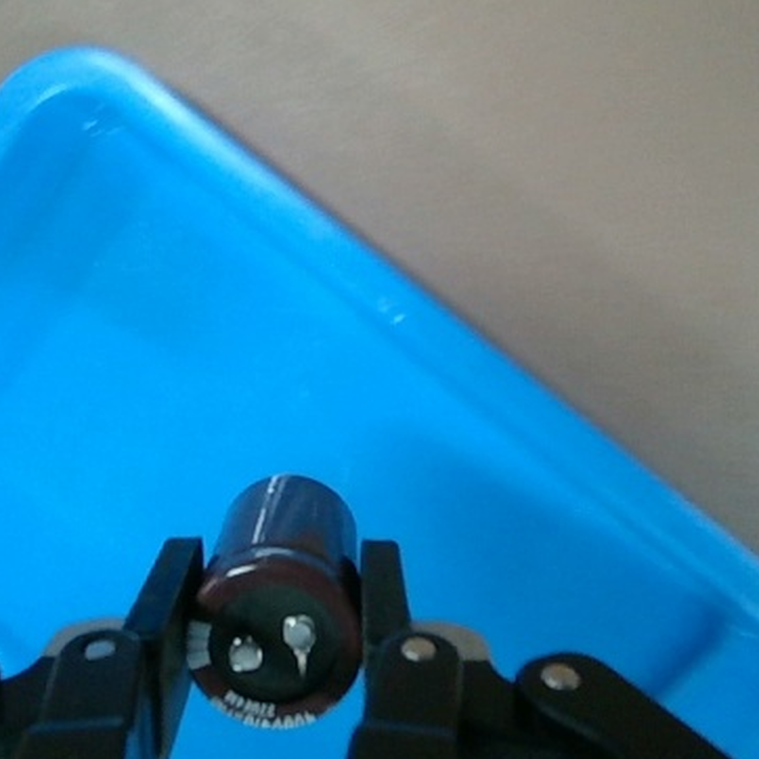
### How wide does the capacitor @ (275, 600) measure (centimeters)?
It measures about 2.7 centimetres.

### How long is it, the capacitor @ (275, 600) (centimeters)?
I'd put the capacitor @ (275, 600) at 4.9 centimetres.

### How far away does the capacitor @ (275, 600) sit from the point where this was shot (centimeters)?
13.1 centimetres.

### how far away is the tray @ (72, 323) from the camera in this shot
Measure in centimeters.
Its depth is about 30.7 centimetres.

